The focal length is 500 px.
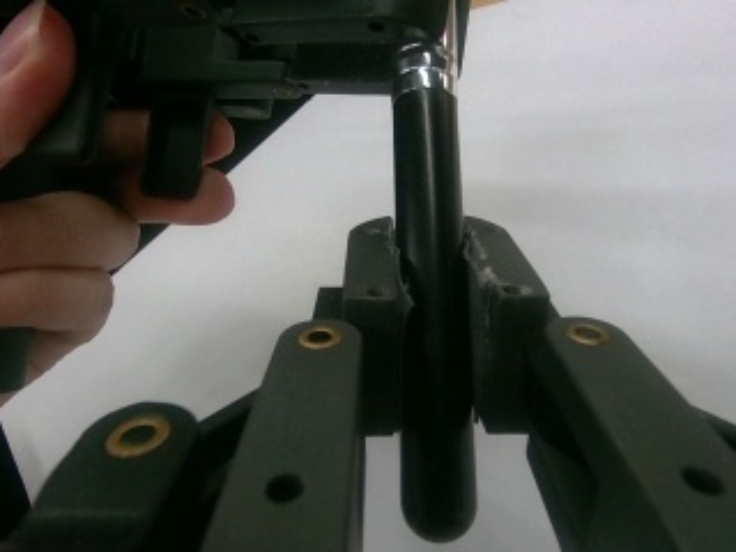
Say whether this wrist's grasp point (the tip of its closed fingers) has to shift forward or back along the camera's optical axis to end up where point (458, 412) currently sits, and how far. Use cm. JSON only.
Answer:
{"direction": "back", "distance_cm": 2.3}

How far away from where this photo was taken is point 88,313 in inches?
5.78

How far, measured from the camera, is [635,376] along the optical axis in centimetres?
6.3

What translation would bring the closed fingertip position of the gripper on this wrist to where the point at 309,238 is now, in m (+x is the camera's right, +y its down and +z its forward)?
(-0.048, -0.029, 0.192)

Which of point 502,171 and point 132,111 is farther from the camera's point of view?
point 502,171

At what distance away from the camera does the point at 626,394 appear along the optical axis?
2.33 inches

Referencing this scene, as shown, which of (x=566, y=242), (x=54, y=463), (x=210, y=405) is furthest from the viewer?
(x=54, y=463)

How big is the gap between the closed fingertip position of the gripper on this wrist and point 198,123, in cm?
8.6

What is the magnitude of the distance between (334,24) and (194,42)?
0.056 metres

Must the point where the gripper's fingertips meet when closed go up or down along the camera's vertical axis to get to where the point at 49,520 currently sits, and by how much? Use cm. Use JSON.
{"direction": "down", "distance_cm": 1.7}

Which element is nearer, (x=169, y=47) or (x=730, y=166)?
(x=169, y=47)

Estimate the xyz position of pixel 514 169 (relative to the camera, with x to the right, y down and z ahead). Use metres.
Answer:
(0.074, -0.054, 0.248)

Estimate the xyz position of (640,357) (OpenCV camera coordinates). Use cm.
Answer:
(3.7, 1.1, 6.7)

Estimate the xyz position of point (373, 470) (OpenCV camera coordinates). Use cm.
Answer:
(0.2, 6.4, 16.6)

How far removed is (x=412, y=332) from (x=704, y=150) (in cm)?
17.0

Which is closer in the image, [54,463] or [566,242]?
[566,242]

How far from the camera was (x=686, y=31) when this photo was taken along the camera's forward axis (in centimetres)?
25.8

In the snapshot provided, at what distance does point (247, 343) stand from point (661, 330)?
0.186 meters

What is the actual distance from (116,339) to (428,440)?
306mm

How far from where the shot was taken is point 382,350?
0.262 ft

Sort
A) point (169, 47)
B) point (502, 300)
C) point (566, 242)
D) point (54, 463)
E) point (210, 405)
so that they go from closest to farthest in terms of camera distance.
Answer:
point (502, 300) < point (169, 47) < point (566, 242) < point (210, 405) < point (54, 463)

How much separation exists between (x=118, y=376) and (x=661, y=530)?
0.311 meters

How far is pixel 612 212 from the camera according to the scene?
0.633 ft

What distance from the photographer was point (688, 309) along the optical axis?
0.148 metres

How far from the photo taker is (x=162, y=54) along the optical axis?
13.7cm

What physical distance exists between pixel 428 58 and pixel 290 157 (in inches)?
13.43

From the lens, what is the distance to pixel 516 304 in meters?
0.076
